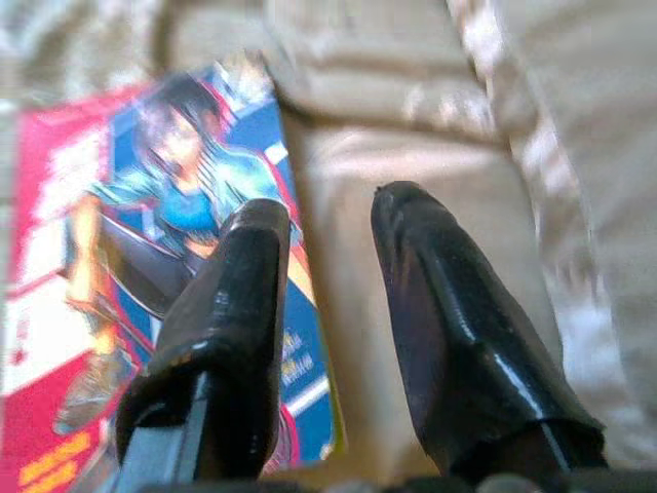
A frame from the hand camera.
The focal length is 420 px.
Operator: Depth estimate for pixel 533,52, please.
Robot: 17.8 cm
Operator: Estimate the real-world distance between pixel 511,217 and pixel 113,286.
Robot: 19.4 cm
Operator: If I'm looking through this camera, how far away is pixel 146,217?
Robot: 20.7 cm
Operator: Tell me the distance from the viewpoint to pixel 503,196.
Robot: 20.1 cm
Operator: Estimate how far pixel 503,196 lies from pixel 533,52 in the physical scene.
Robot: 6.5 cm
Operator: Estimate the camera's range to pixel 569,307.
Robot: 16.5 cm
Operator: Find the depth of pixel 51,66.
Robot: 25.1 cm
